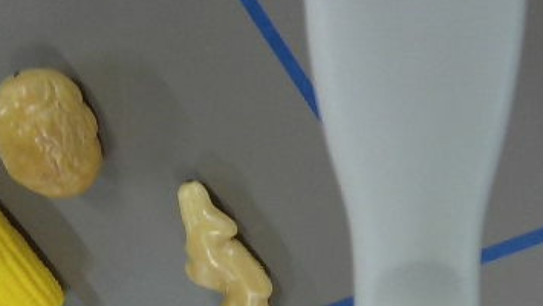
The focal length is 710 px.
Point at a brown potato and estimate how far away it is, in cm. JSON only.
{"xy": [45, 129], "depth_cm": 45.4}
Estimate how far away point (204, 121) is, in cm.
46.9
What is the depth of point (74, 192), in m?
0.487
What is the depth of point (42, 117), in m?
0.453
